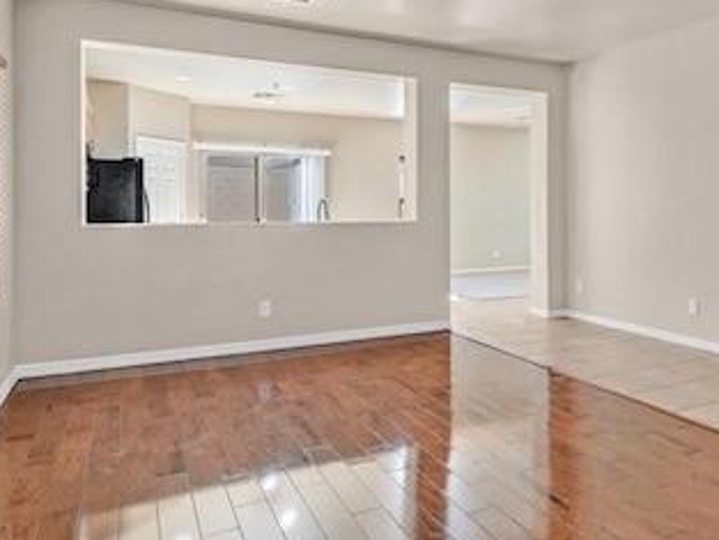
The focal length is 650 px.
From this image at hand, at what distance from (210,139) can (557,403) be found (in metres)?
7.15

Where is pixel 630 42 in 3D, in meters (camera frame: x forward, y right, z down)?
(5.51, 2.53, -2.14)

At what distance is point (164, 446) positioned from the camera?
366 centimetres

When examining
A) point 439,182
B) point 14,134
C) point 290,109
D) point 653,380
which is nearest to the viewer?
point 653,380

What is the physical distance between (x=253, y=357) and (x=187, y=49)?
2471 mm

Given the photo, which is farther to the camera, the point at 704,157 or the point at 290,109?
the point at 290,109

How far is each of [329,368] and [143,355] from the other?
145cm

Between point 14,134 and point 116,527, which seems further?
point 14,134

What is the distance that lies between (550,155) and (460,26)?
198 centimetres

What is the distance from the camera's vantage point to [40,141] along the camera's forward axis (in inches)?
199

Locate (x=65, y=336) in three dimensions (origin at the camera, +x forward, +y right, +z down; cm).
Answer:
(529, -201, 44)

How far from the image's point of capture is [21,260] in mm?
5132

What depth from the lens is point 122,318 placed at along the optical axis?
212 inches

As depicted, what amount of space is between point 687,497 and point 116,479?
250 cm

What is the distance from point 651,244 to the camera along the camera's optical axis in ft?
18.0

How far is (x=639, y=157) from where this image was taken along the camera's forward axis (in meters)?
5.57

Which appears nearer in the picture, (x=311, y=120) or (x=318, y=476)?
(x=318, y=476)

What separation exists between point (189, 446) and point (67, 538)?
0.89m

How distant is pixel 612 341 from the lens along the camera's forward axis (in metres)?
5.43

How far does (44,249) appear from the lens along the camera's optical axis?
17.0ft

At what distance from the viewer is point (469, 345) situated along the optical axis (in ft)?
18.3

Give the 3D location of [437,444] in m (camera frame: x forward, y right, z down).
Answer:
(3.38, 0.43, 0.88)

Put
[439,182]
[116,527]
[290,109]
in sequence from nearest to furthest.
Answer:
[116,527], [439,182], [290,109]
